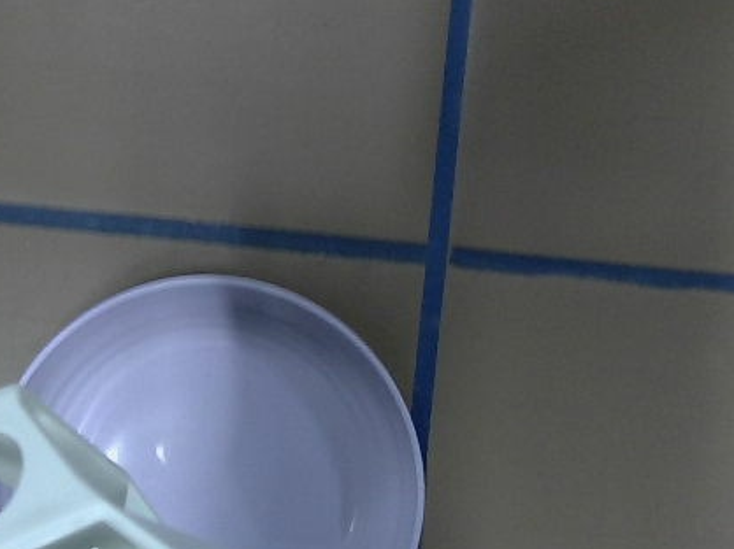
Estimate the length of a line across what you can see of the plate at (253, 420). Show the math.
Real size: about 18.2 cm
Edges: (94, 307), (417, 541)
Size in the image = sqrt((417 - 94)^2 + (541 - 307)^2) = 399 px
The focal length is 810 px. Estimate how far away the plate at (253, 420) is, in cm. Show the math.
Depth = focal length * real size / size in the image = 810 * 18.2 / 399 = 36.9 cm
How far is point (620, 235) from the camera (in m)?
0.399
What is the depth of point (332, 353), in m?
0.379
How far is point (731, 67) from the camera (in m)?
0.397
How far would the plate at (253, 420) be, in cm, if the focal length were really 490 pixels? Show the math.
Depth = focal length * real size / size in the image = 490 * 18.2 / 399 = 22.4 cm
